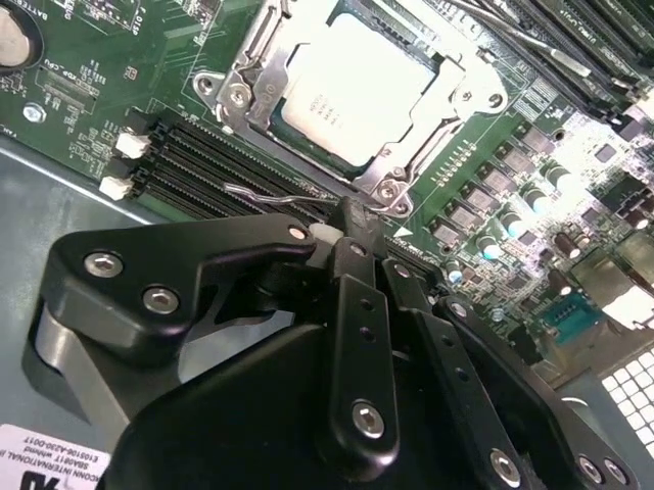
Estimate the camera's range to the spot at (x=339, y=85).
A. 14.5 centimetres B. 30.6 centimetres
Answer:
A. 14.5 centimetres
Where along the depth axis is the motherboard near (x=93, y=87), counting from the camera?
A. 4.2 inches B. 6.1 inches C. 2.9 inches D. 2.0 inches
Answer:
B. 6.1 inches
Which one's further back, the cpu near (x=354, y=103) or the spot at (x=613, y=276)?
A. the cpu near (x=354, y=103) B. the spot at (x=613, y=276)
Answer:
B. the spot at (x=613, y=276)
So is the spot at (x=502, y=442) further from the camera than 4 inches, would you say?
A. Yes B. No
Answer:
B. No
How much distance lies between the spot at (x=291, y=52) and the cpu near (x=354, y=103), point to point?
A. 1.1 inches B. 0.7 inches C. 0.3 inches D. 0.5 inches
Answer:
A. 1.1 inches
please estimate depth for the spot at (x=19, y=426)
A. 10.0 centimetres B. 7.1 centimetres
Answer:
A. 10.0 centimetres
